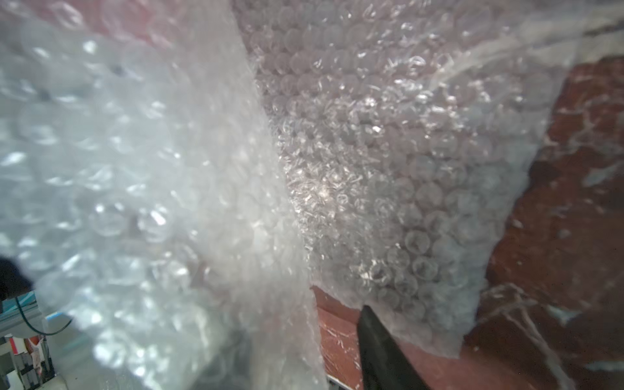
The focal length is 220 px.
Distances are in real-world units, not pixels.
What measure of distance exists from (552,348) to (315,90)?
13.3cm

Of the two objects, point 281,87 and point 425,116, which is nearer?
point 425,116

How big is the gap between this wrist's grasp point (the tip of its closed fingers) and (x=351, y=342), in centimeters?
5.1

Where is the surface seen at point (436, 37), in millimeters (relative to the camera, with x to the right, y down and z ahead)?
(46, -51, 77)

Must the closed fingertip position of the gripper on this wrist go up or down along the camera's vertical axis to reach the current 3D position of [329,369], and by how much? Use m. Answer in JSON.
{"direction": "down", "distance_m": 0.053}

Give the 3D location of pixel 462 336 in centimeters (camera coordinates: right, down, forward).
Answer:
(6.9, 6.0, 9.7)

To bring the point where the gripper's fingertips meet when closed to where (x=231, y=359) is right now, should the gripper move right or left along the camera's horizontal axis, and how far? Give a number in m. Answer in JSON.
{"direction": "left", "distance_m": 0.024}

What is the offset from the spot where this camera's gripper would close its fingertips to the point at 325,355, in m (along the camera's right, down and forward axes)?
(0.011, 0.045, 0.043)

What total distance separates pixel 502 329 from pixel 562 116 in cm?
7.7

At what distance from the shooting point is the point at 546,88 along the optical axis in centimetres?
6.8

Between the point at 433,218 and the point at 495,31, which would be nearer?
the point at 495,31

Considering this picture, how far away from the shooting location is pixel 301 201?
117mm

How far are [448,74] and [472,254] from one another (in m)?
0.065

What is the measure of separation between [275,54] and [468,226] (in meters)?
0.108

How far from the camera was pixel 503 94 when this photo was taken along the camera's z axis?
7.3 centimetres

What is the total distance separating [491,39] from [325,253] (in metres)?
0.104

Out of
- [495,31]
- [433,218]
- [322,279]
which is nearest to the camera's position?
[495,31]

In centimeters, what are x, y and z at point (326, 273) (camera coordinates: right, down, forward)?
(1.1, 4.3, 12.3)

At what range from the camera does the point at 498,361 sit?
9.3cm

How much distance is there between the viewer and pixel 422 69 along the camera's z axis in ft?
0.263

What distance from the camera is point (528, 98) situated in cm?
7.0

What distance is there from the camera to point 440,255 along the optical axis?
0.093 meters

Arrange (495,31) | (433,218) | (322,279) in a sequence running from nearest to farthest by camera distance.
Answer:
1. (495,31)
2. (433,218)
3. (322,279)

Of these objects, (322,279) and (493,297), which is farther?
(322,279)

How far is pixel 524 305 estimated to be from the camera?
3.32 inches

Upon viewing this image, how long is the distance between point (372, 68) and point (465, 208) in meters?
0.063

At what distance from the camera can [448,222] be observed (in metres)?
0.089
